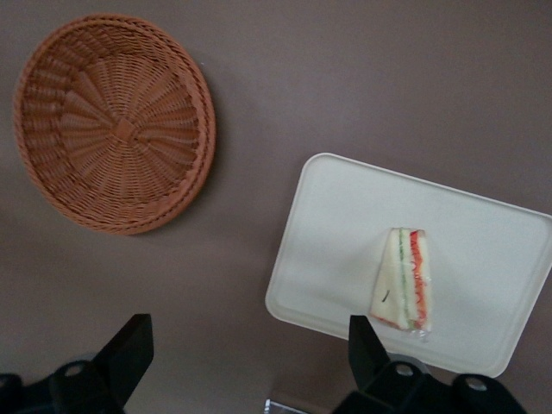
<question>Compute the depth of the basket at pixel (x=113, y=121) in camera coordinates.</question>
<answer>roughly 492 mm</answer>
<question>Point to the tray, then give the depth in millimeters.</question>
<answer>(x=345, y=234), 497 mm</answer>
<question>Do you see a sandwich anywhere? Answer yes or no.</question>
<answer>yes</answer>
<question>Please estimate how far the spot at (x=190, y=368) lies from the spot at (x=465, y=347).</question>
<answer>roughly 440 mm</answer>
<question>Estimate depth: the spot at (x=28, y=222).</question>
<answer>roughly 547 mm</answer>
